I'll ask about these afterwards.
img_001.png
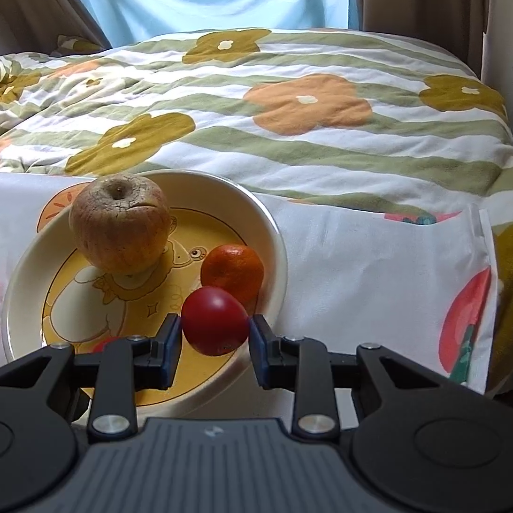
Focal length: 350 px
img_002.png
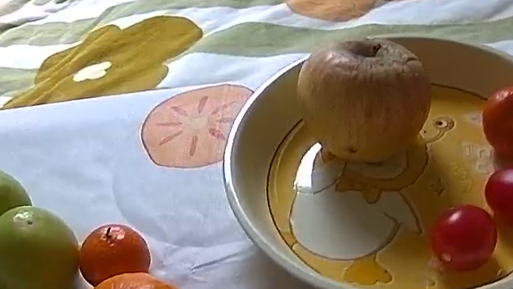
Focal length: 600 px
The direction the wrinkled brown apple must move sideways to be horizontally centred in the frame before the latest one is right.
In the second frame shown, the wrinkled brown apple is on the right.
